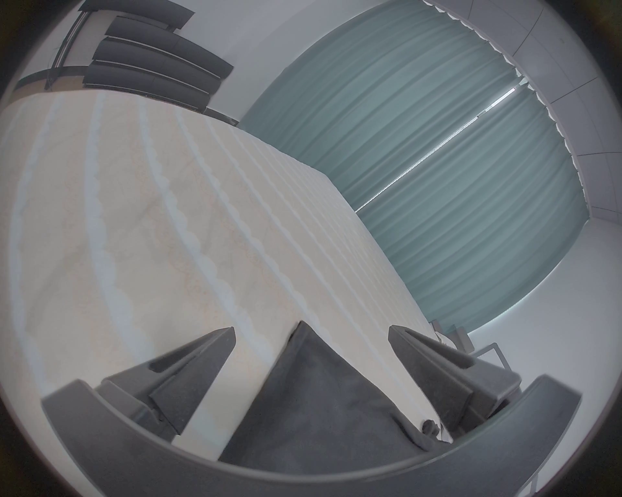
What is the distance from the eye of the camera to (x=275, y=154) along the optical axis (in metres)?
0.508

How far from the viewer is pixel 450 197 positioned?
3.461ft

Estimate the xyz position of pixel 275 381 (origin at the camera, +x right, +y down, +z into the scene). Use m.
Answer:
(-0.028, 0.109, 0.113)

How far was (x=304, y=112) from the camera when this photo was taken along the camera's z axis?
1310 millimetres

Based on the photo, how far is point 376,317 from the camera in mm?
353

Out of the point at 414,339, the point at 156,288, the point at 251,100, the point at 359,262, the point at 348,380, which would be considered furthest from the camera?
the point at 251,100

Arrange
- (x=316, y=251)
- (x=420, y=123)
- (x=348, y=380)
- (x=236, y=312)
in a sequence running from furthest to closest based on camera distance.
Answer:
(x=420, y=123)
(x=316, y=251)
(x=348, y=380)
(x=236, y=312)

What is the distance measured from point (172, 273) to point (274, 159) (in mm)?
470

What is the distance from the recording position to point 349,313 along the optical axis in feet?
0.902

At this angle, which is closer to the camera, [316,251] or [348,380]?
[348,380]

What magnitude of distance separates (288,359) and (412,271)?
1485 mm

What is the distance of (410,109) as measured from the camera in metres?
0.982

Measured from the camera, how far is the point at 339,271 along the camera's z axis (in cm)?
33.9

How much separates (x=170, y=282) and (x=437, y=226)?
1557 millimetres

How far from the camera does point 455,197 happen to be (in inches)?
40.85

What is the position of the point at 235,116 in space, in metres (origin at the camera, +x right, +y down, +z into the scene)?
(-0.850, -1.502, 1.520)

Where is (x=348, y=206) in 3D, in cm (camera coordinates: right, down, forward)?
(24.6, -26.6, 103.6)

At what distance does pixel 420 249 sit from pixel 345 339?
1.347m

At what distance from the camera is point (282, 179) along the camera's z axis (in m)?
0.413

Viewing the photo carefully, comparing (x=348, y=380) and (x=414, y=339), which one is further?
(x=348, y=380)

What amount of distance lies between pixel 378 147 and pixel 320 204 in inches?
41.52

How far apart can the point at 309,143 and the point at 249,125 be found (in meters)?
0.804

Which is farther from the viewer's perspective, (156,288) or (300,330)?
(300,330)
